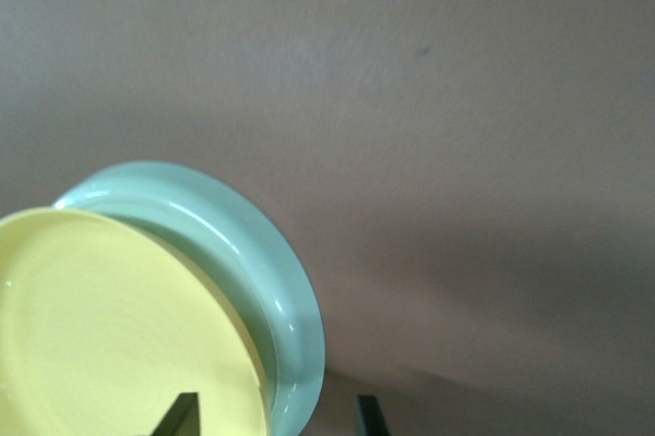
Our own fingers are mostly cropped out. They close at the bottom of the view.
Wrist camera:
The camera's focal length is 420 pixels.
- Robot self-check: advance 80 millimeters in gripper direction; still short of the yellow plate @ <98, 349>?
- nope
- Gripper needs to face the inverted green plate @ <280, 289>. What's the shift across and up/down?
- 2 millimeters to the left and 44 millimeters up
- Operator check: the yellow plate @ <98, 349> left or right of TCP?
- left
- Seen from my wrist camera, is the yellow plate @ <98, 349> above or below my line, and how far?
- 7 millimeters up
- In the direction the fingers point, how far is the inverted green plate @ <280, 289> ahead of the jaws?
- 33 millimeters
